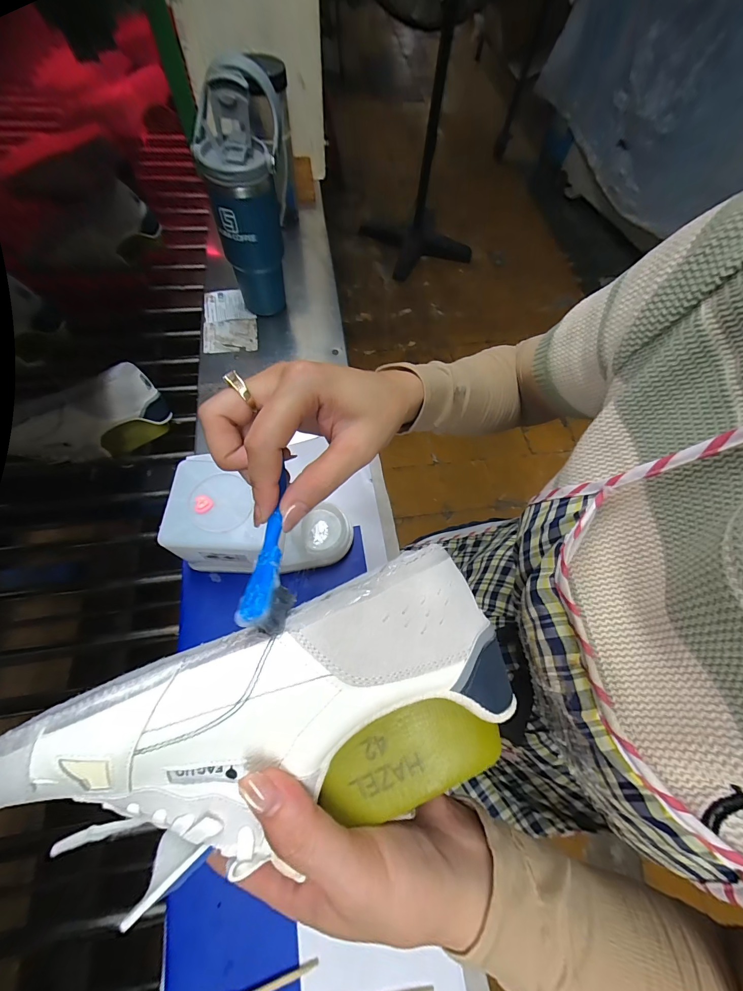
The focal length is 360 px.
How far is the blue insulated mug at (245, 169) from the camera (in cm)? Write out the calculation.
Edge pixels: (248, 57), (248, 309)
True size: about 36.0 cm
Size in the image = 309 - 57 = 252 px
Distance = focal length * true size / size in the image = 360 * 36.0 / 252 = 51.4 cm
